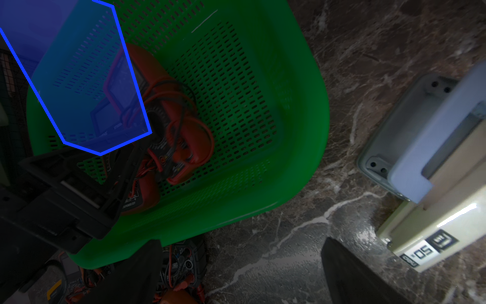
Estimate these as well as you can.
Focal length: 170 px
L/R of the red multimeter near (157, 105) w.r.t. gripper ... Left
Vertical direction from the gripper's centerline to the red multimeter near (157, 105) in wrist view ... Up
